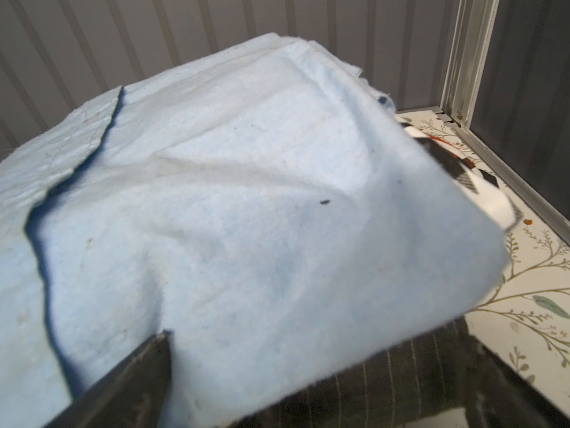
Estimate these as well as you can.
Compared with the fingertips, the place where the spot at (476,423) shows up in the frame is lower.
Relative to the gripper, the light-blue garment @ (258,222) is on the left.
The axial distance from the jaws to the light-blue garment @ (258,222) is 0.9 inches.
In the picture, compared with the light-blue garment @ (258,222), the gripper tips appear lower.
